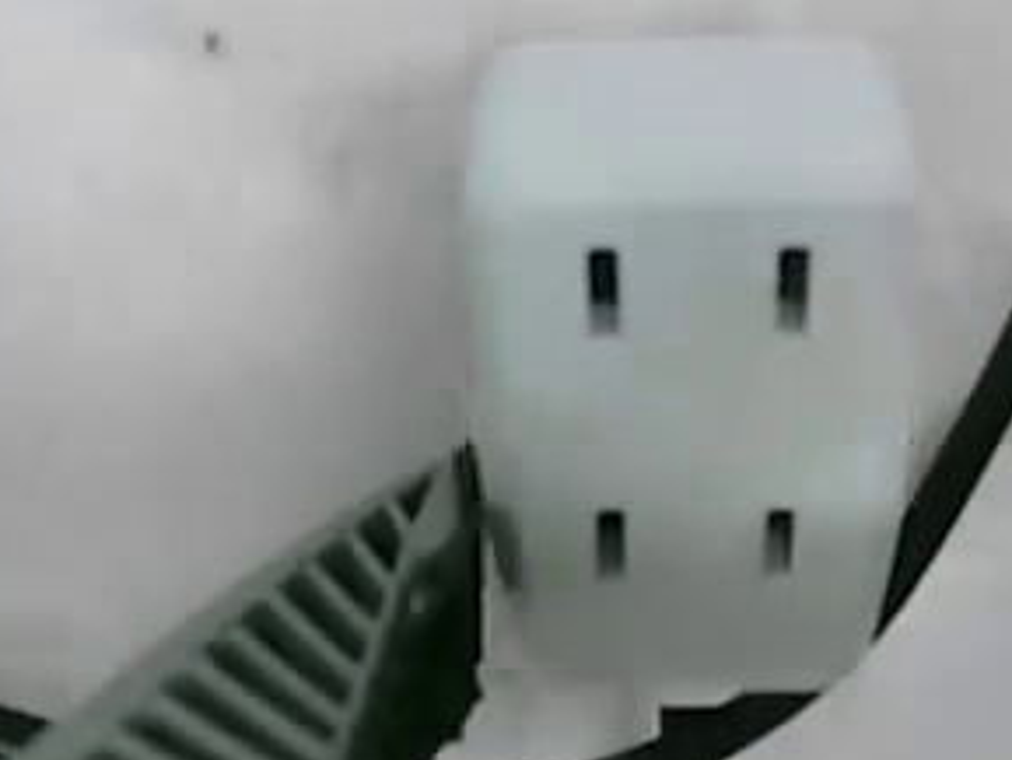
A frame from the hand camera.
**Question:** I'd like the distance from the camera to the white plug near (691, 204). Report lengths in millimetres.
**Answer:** 103

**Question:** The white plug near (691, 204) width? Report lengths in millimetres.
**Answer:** 31

